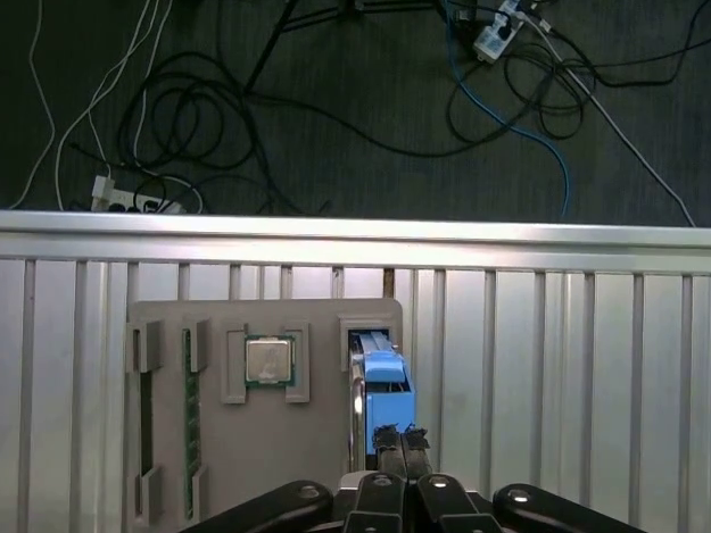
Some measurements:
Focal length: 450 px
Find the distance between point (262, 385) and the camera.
~33.6 centimetres

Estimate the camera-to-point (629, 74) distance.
~120.0 centimetres

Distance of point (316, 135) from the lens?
~118.5 centimetres

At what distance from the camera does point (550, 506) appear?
~10.8 centimetres

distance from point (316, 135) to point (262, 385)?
~95.3 centimetres

